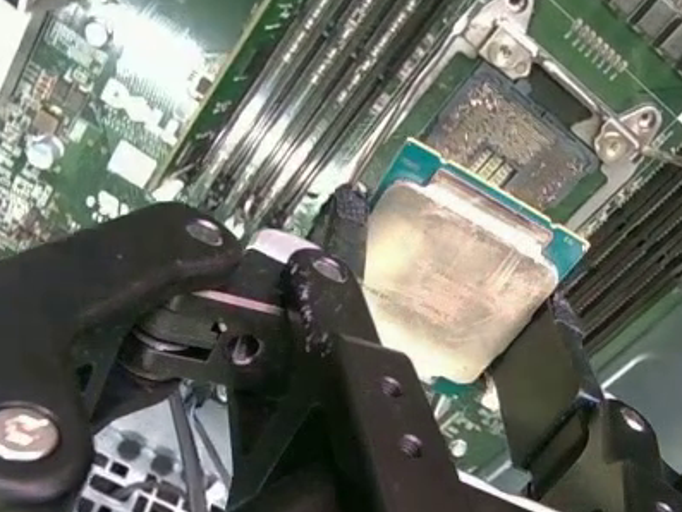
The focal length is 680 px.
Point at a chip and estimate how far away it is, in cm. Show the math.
Position in the image: (469, 265)
Endpoints: (367, 226), (526, 321)
Size in the image = √((526 - 367)² + (321 - 226)²) = 185 px
Physical size ≈ 4.1 cm
Depth = focal length · physical size / size in the image = 680 · 4.1 / 185 = 15.1 cm
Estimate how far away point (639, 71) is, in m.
0.206
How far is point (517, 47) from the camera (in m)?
0.198
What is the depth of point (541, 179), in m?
0.222
